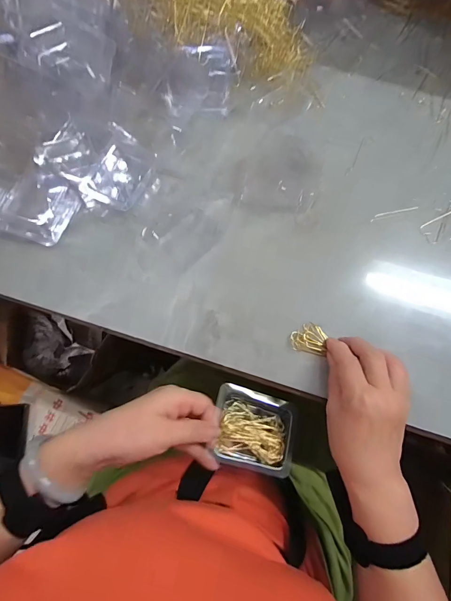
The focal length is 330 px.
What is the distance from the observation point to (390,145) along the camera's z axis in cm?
43.2

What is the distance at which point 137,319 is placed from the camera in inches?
14.74

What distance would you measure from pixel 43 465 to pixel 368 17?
717 millimetres

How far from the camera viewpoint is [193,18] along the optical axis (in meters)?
0.387

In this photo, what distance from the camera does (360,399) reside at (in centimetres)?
28.8

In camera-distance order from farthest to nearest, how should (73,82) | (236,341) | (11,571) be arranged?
(73,82)
(236,341)
(11,571)

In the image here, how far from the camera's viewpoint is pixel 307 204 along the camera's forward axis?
0.400m

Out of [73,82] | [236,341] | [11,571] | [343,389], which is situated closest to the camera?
[11,571]

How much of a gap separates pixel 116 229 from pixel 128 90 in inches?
7.38

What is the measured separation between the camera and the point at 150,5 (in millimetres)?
385

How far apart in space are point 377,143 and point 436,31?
0.238 m

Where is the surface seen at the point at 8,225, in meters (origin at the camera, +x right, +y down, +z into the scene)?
(-0.263, -0.091, 0.396)

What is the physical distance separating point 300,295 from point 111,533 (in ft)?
0.944

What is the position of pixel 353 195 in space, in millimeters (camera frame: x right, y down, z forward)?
(161, -132, 410)

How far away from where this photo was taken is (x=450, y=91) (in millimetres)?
461

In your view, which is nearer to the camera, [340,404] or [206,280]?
[340,404]

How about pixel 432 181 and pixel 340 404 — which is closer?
pixel 340 404

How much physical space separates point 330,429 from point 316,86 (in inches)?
17.60

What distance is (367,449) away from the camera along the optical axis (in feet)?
0.948

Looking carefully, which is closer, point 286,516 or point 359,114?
point 286,516

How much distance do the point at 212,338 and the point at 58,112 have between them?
13.39 inches

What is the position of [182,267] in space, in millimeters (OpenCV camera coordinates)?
(-50, -39, 386)

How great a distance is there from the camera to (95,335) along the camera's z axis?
69.9 cm
